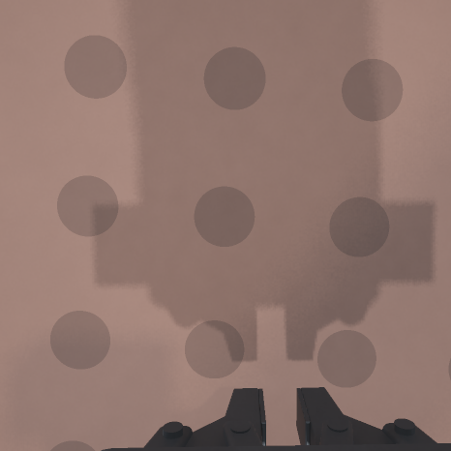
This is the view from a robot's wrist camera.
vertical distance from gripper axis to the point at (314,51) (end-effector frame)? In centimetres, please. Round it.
10 centimetres up in the wrist view.
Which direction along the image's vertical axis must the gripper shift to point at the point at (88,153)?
It's up.
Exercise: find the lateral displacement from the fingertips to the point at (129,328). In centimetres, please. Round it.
Estimate: 5 centimetres to the left.
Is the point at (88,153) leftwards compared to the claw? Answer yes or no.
yes
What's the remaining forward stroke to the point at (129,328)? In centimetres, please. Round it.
2 centimetres in the pointing direction.
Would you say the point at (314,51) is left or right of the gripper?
Pretty sure it's right.
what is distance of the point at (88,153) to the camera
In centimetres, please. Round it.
14 centimetres.
